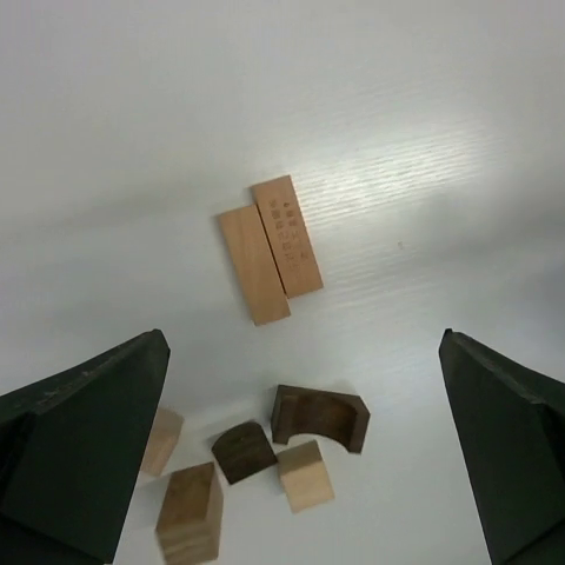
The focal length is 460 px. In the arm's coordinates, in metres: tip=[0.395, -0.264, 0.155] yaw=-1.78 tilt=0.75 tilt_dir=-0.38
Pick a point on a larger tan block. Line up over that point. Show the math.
Larger tan block: pixel (188, 530)
Going straight down, the gripper lands at: (274, 282)
Error right in the picture: about -0.053 m
Error up in the picture: about -0.135 m
Picture right, in the arm's axes = (cos(yaw), sin(yaw)) = (cos(-1.78), sin(-1.78)) = (-0.208, -0.978)
Picture up, in the arm's axes = (-sin(yaw), cos(yaw)) = (0.978, -0.208)
Move = error right * picture right + error up * picture up = -0.053 * (-0.208, -0.978) + (-0.135) * (0.978, -0.208) = (-0.121, 0.080) m
New position = tip + move = (0.395, -0.264) + (-0.121, 0.080) = (0.274, -0.184) m
Length of the move = sqrt((-0.121)^2 + 0.080^2) = 0.145 m
Already lined up (within 0.02 m)? 0.145 >= 0.02, so no
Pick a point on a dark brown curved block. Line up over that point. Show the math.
Dark brown curved block: pixel (337, 417)
Going straight down, the gripper lands at: (274, 282)
Error right in the picture: about 0.040 m
Error up in the picture: about -0.094 m
Picture right, in the arm's axes = (cos(yaw), sin(yaw)) = (cos(-1.78), sin(-1.78)) = (-0.208, -0.978)
Picture up, in the arm's axes = (-sin(yaw), cos(yaw)) = (0.978, -0.208)
Move = error right * picture right + error up * picture up = 0.040 * (-0.208, -0.978) + (-0.094) * (0.978, -0.208) = (-0.100, -0.020) m
New position = tip + move = (0.395, -0.264) + (-0.100, -0.020) = (0.295, -0.284) m
Length of the move = sqrt((-0.100)^2 + (-0.020)^2) = 0.102 m
Already lined up (within 0.02 m)? 0.102 >= 0.02, so no
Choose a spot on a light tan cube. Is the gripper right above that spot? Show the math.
Light tan cube: pixel (167, 424)
Going straight down, the gripper lands at: (274, 282)
Error right in the picture: about -0.069 m
Error up in the picture: about -0.088 m
Picture right, in the arm's axes = (cos(yaw), sin(yaw)) = (cos(-1.78), sin(-1.78)) = (-0.208, -0.978)
Picture up, in the arm's axes = (-sin(yaw), cos(yaw)) = (0.978, -0.208)
Move = error right * picture right + error up * picture up = -0.069 * (-0.208, -0.978) + (-0.088) * (0.978, -0.208) = (-0.072, 0.086) m
New position = tip + move = (0.395, -0.264) + (-0.072, 0.086) = (0.323, -0.178) m
Length of the move = sqrt((-0.072)^2 + 0.086^2) = 0.112 m
Lined up (within 0.02 m)? 0.112 >= 0.02, so no
